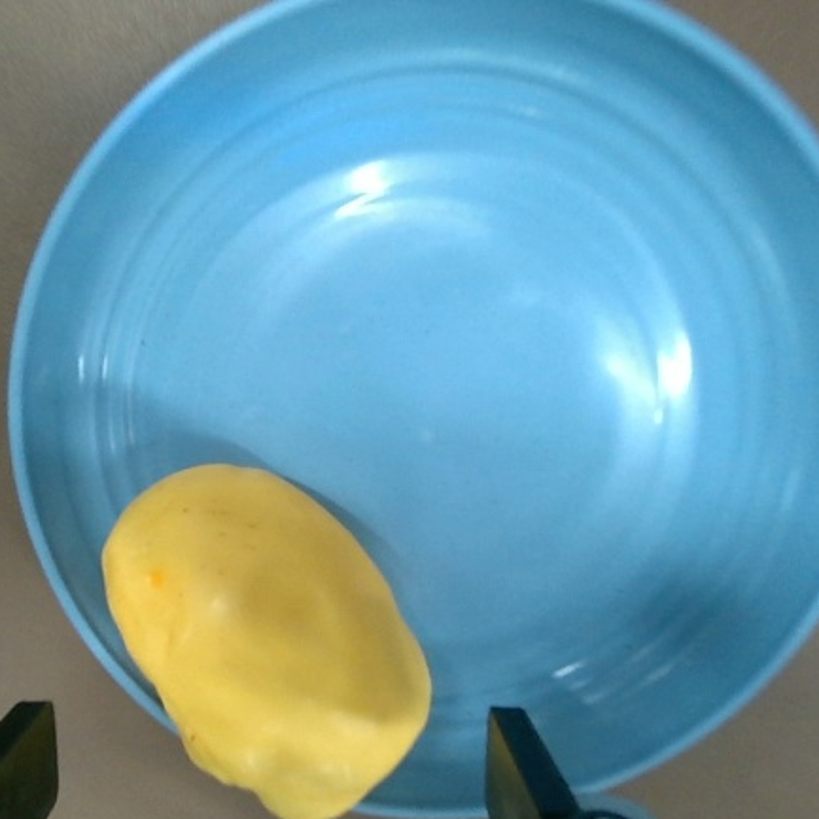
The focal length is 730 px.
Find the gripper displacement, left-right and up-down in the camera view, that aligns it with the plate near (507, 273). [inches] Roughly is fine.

right: 2 and up: 4

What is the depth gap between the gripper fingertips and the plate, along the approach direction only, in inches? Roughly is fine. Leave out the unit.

1

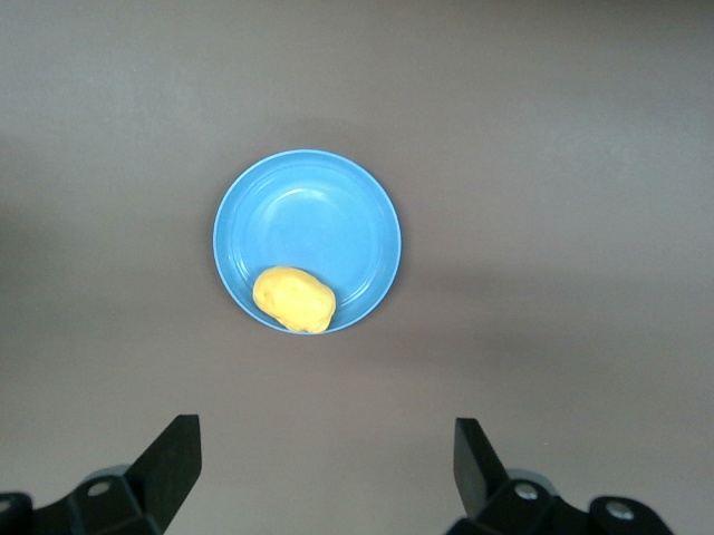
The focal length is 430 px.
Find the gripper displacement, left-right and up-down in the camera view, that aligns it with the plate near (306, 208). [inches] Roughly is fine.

left: 2 and up: 4

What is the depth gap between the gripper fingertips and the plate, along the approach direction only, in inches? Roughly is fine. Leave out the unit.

13

